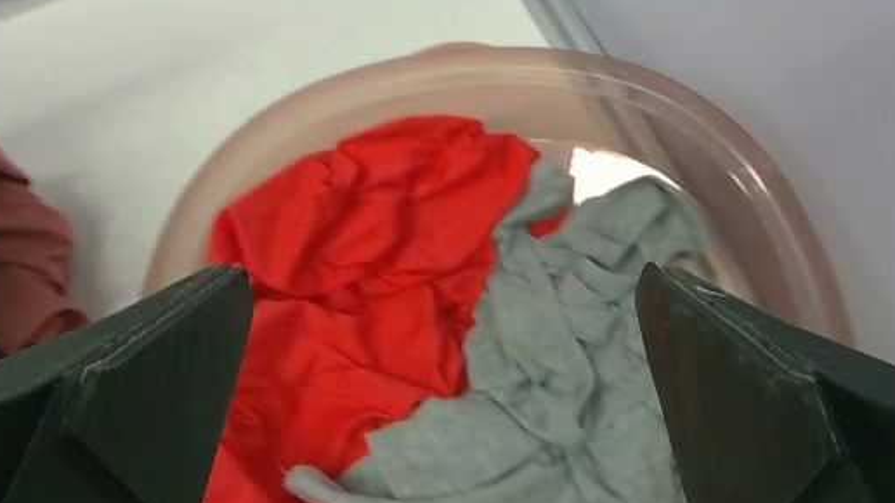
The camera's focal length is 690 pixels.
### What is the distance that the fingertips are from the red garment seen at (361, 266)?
Roughly 13.7 inches.

